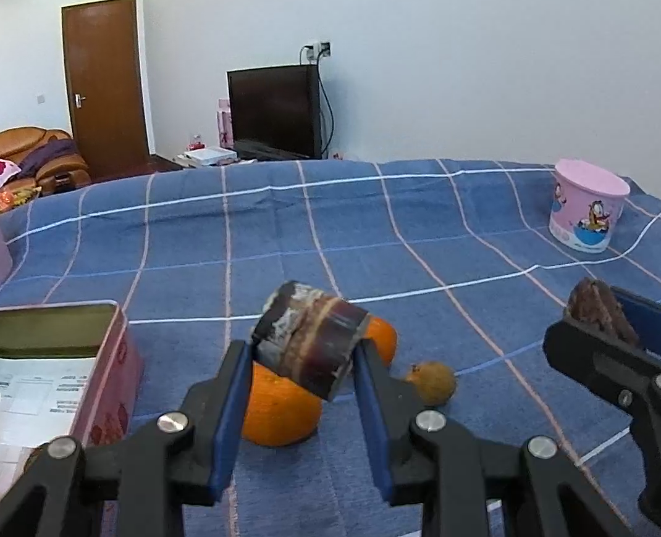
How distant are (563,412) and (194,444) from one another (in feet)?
0.680

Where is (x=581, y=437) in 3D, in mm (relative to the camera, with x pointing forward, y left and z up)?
(165, -145, -97)

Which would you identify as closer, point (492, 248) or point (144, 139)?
point (492, 248)

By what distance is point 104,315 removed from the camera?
0.207 m

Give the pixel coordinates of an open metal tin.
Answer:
(110, 326)

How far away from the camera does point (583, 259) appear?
1.153 feet

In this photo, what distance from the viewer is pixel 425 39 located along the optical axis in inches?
45.26

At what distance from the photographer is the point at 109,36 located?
2996mm

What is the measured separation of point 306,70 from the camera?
145.6 cm

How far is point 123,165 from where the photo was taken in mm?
3717

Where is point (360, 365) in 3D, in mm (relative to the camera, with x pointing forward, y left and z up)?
(105, -9, -27)

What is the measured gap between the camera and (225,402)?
8.6cm

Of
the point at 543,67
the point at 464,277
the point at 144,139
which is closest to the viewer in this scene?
the point at 464,277

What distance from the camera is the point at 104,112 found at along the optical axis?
3316 millimetres

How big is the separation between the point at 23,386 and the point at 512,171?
561mm

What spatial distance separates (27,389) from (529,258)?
0.448 metres

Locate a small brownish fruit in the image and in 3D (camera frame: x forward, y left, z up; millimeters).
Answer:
[430,382], at (193, -54, -61)

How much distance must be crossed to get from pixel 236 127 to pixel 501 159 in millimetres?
1478

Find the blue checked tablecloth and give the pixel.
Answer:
(437, 258)

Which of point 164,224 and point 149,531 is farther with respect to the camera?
point 164,224

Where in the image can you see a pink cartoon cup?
(587, 213)
